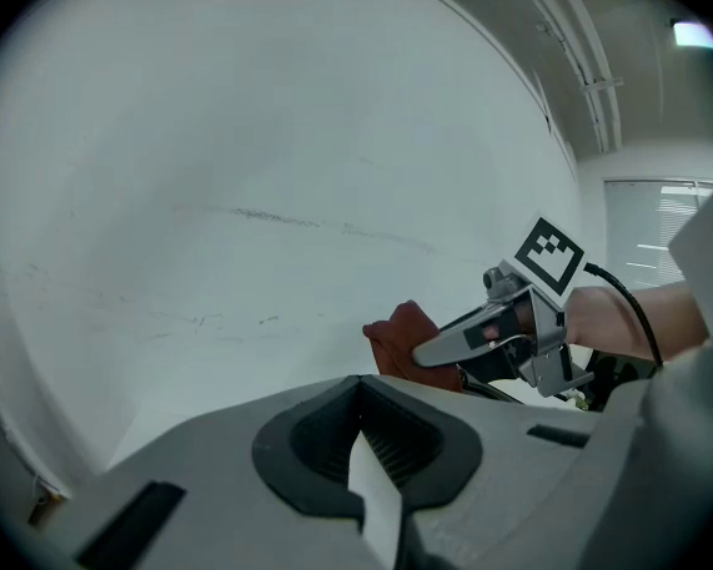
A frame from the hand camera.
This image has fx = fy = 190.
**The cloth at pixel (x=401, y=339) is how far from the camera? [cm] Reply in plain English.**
Somewhere near 19.4 centimeters.

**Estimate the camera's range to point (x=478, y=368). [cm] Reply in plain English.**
17.7 centimeters.

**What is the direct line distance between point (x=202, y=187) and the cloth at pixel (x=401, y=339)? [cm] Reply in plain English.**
Straight line: 29.4 centimeters.

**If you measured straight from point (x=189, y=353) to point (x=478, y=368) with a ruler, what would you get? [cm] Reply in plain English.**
35.7 centimeters

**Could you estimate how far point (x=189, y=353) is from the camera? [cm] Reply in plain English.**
19.4 centimeters, roughly.

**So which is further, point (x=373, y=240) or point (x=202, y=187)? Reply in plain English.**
Probably point (x=373, y=240).

